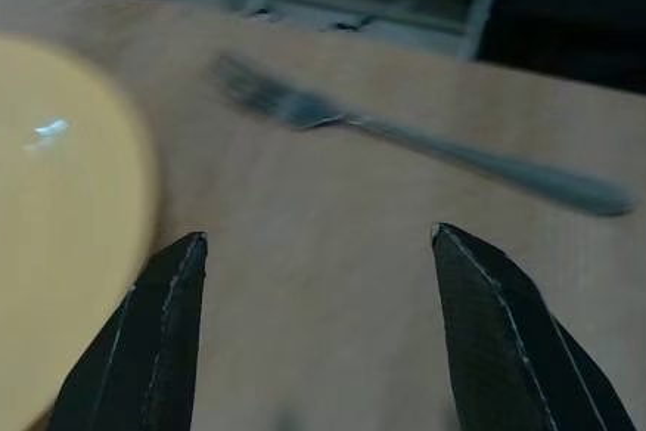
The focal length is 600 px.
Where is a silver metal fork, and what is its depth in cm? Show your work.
Location: (415, 138)
Opposite edges: (212, 73), (624, 214)
Size in pixels = √((624 − 212)² + (214 − 73)²) = 435 px
Real size ≈ 17.7 cm
Distance from the camera = focal length × real size ÷ size in pixels = 600 × 17.7 ÷ 435 = 24.4 cm
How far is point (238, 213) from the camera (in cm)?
22.2
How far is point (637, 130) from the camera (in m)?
0.250
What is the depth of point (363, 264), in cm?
20.7
